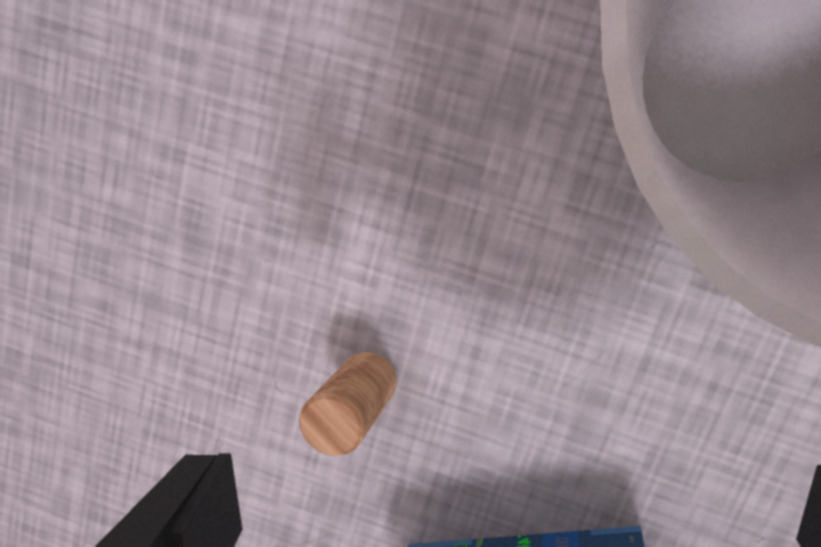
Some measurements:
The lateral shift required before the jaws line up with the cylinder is 0.045 m to the left.
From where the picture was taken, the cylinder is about 0.167 m away.
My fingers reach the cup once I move 0.082 m to the right, 0.048 m up and 0.076 m forward.
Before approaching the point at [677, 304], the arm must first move 0.052 m to the right and 0.004 m up.
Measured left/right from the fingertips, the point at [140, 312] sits 0.126 m to the left.
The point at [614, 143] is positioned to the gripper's right.
